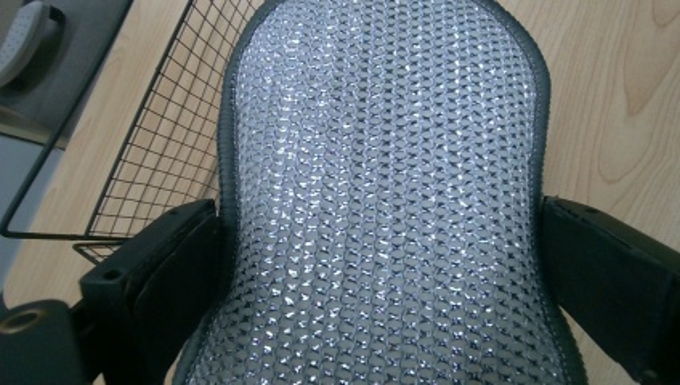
The distance from the camera to the point at <241, 270> is 8.0cm.
The distance from the camera to the point at <77, 34> is 142.2cm.
The distance from the camera to the point at <44, 135> is 123.0cm.
The distance from the camera to the point at <531, 87> is 8.7cm.
The distance from the camera to the point at <382, 324> is 7.3cm.
The distance from the camera to the point at <475, 313> is 7.4cm.
The distance between the lens and the point at <157, 297> is 6.3cm.
The straight-line distance between the point at <44, 135> and the point at <475, 313> is 160.1cm.
